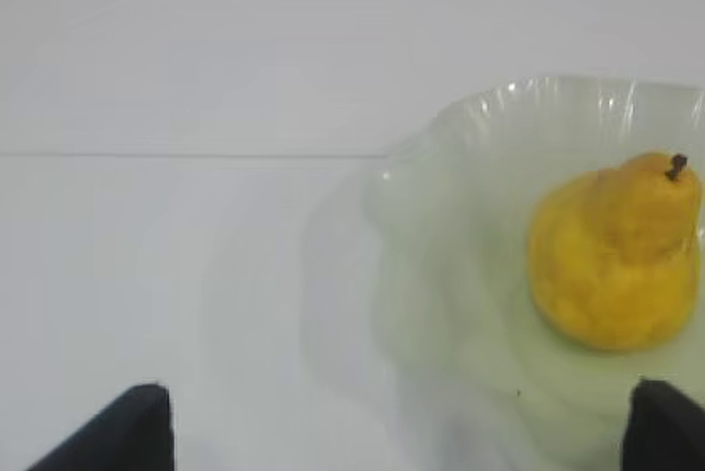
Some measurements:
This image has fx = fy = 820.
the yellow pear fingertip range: 8.0 inches
